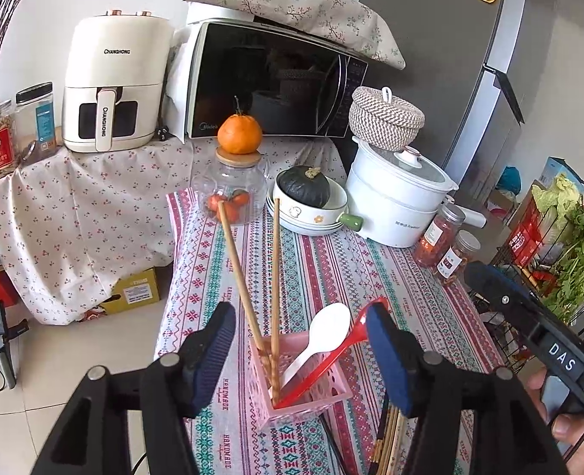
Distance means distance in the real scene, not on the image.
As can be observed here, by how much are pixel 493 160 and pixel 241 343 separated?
108.2 cm

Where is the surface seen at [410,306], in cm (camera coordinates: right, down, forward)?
(21.4, 12.5, 43.3)

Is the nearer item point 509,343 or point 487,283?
point 487,283

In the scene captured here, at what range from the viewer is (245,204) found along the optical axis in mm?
537

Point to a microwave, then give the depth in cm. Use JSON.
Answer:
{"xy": [268, 86], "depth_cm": 49.4}

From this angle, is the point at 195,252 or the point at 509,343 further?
the point at 509,343

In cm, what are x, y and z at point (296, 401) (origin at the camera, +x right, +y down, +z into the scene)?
(0.4, 18.9, 26.2)

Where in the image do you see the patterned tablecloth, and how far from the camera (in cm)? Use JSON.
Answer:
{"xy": [311, 270], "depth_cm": 44.7}

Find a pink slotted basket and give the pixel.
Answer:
(311,392)

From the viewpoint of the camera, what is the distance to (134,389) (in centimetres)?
6.2

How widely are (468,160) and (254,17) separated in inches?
24.93

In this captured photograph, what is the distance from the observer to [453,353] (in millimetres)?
357

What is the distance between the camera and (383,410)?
0.27 meters

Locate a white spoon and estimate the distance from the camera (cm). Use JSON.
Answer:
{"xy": [323, 335], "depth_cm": 22.3}

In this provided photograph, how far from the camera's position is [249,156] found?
44.7 centimetres

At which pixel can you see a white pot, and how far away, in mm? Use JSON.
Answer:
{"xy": [397, 202], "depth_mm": 472}

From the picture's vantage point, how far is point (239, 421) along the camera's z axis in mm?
233

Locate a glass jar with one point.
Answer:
(230, 194)

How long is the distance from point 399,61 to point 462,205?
539mm

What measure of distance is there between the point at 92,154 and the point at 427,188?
667mm

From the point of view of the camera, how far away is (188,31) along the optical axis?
1.257ft

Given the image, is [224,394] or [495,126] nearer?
[224,394]

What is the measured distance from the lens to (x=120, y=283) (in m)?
0.53
